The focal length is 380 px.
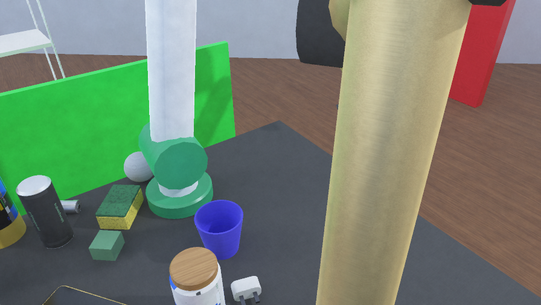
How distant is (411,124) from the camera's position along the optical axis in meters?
0.23

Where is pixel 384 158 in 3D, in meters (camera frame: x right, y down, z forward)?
(0.071, 0.004, 0.237)

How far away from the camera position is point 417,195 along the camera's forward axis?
25.9 cm

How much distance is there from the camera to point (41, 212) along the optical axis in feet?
2.12

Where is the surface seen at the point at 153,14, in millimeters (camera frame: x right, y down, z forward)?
(-178, -209, 582)

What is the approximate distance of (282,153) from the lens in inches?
36.85

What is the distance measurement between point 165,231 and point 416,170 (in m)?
0.58

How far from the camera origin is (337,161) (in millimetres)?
266

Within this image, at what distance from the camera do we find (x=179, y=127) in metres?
0.68

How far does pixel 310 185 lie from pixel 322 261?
1.692ft

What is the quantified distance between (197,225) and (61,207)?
10.02 inches

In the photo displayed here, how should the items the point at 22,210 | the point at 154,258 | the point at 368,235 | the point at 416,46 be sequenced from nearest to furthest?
1. the point at 416,46
2. the point at 368,235
3. the point at 154,258
4. the point at 22,210

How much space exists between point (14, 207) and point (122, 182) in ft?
0.68

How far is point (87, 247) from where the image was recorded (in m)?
0.70

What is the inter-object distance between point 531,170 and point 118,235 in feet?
8.01

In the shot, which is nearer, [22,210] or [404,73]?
[404,73]

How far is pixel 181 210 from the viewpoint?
2.431 ft

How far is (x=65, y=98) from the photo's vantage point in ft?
3.25

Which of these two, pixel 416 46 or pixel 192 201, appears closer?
pixel 416 46

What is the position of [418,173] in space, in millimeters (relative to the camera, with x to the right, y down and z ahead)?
(95, 14, 246)

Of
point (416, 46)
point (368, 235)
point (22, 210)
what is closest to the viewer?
point (416, 46)

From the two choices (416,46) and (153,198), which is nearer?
(416,46)

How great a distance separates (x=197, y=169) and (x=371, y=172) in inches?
20.46
